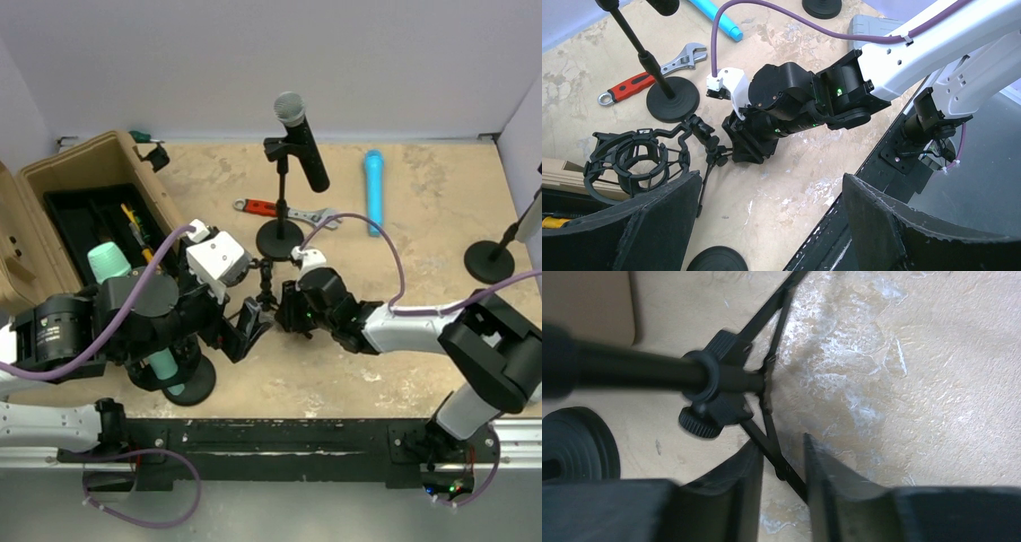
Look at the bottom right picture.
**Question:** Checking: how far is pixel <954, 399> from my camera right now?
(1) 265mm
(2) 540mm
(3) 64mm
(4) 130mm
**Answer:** 4

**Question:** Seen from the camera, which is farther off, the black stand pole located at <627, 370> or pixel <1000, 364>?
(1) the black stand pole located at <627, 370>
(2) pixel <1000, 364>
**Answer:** 2

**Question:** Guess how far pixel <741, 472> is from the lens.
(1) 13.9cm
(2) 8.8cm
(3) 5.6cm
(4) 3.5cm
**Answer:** 2

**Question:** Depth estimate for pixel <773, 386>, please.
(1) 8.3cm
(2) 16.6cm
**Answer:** 2

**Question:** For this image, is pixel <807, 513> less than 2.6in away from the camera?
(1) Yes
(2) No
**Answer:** 2

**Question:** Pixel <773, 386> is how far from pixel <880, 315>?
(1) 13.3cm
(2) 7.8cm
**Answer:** 2

